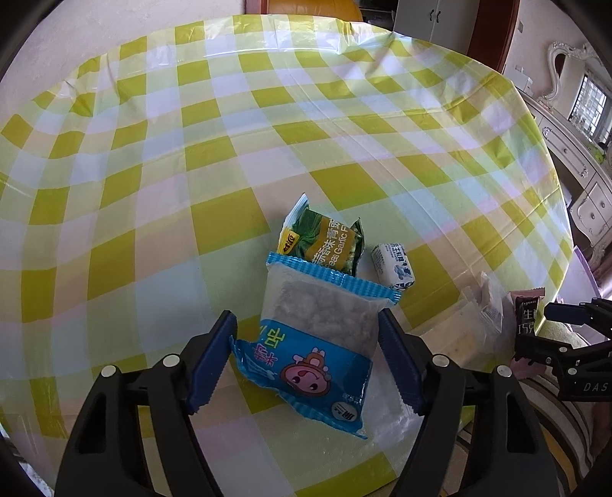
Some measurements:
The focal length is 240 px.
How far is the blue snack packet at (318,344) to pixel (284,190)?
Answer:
14.5 cm
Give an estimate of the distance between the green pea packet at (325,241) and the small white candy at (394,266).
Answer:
4.8 cm
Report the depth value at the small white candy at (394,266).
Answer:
14.8 cm
